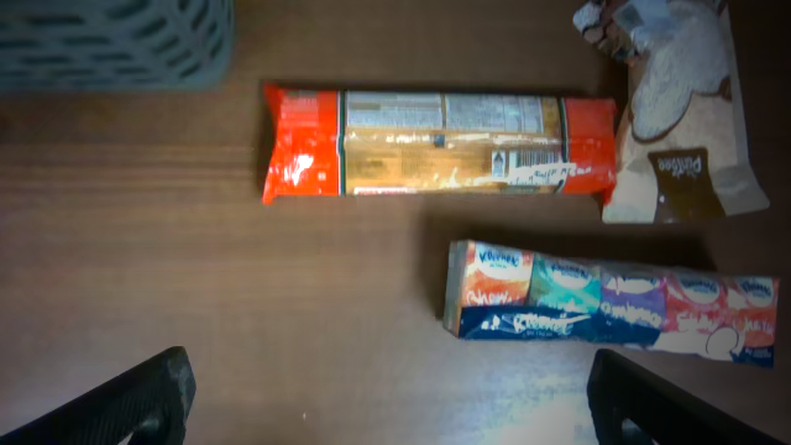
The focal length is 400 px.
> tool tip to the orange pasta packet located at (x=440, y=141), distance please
Close to 9.7 inches.
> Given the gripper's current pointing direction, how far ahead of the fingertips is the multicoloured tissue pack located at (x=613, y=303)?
6.8 inches.
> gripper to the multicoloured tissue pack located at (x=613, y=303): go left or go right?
Easy: right.
